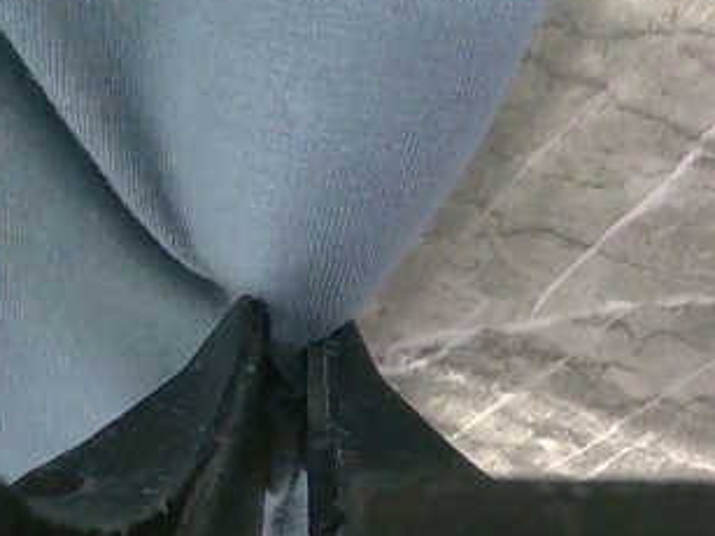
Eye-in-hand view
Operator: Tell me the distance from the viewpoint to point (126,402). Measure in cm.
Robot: I'd estimate 17.0 centimetres.
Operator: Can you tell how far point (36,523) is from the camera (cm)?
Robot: 4.1 centimetres from the camera.
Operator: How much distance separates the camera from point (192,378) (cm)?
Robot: Depth: 10.7 centimetres.
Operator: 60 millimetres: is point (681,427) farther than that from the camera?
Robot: yes
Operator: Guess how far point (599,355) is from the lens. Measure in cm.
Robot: 14.2 centimetres.
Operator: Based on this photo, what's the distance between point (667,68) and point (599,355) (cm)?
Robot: approx 4.7 centimetres
